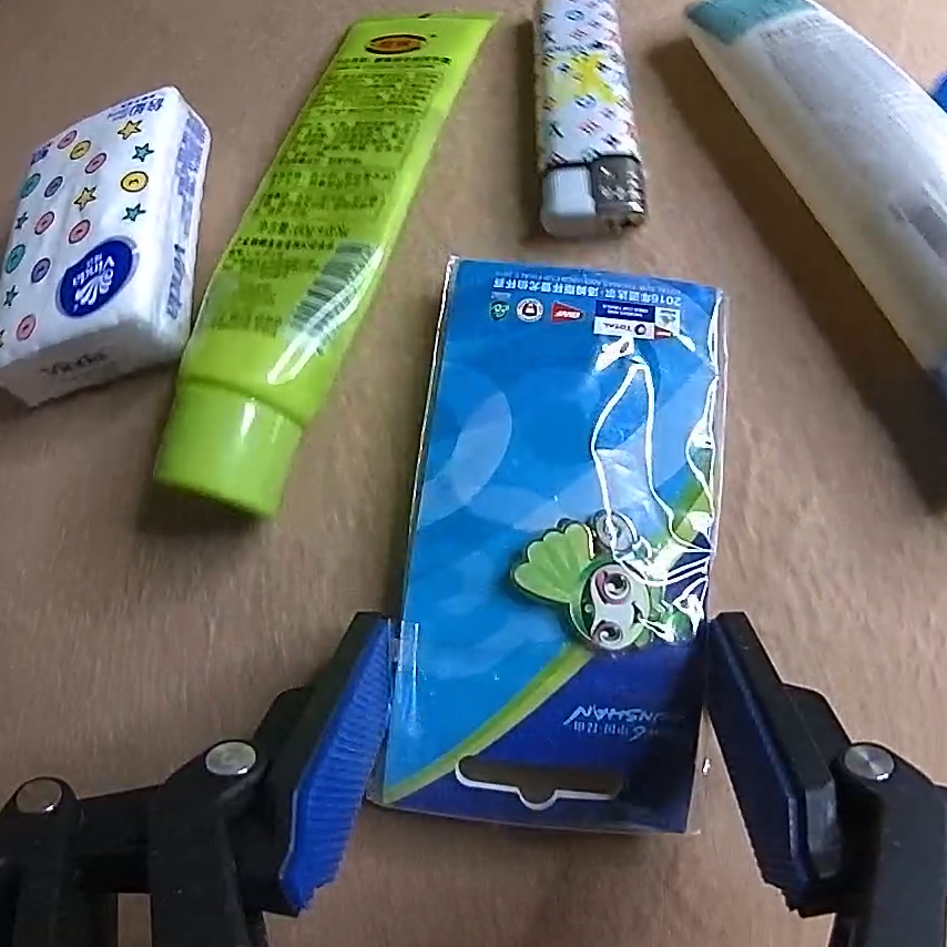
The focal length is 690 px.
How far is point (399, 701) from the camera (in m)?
0.12
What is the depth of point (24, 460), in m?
0.14
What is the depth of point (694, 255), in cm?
14.6
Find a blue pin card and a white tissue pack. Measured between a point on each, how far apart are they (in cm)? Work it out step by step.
Blue pin card: pixel (546, 700), depth ≈ 11.4 cm
White tissue pack: pixel (97, 270), depth ≈ 12.5 cm
Difference in the image plane ≈ 13.1 cm
Depth difference = 12.5 − 11.4 = 1.1 cm
Distance = √(difference in the image plane² + depth difference²) = √(13.1² + 1.1²) = 13.1 cm
